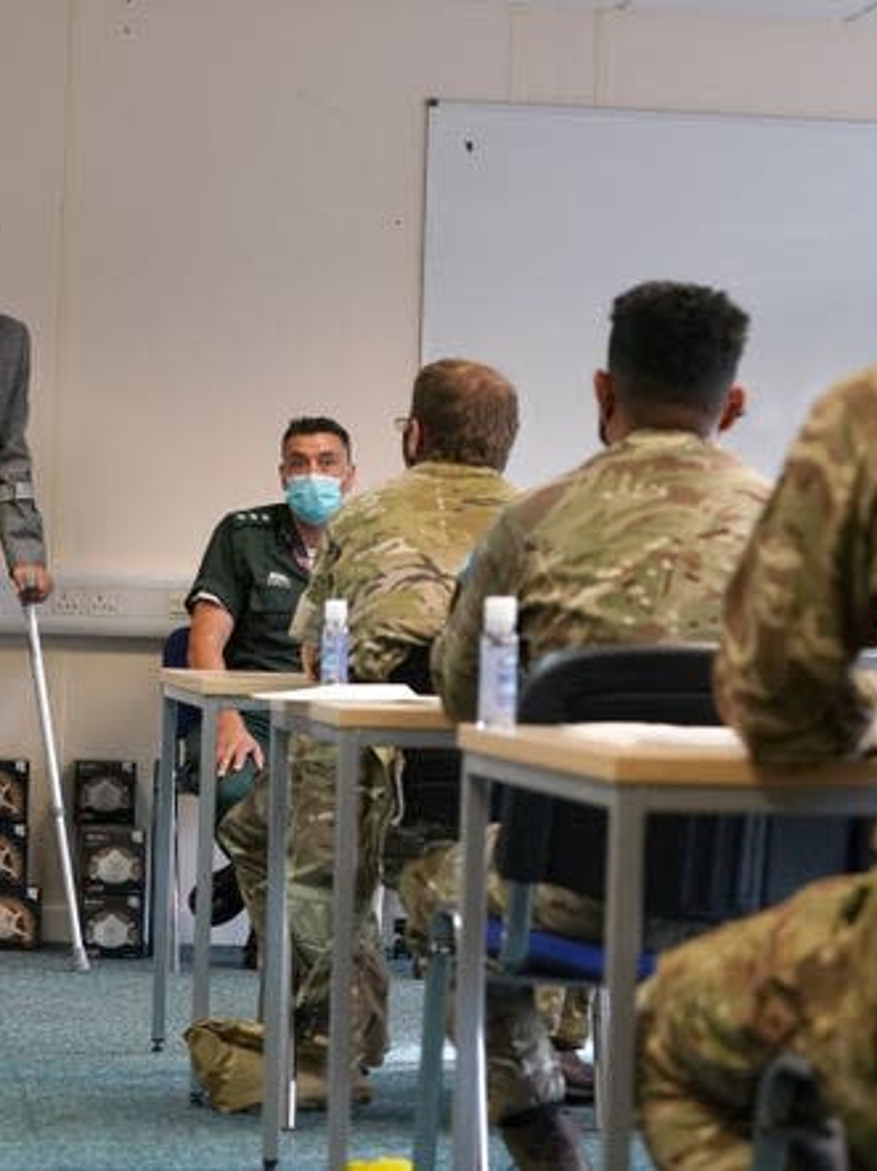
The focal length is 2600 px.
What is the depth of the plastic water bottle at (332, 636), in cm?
412.9
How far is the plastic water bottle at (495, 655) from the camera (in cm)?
299.0
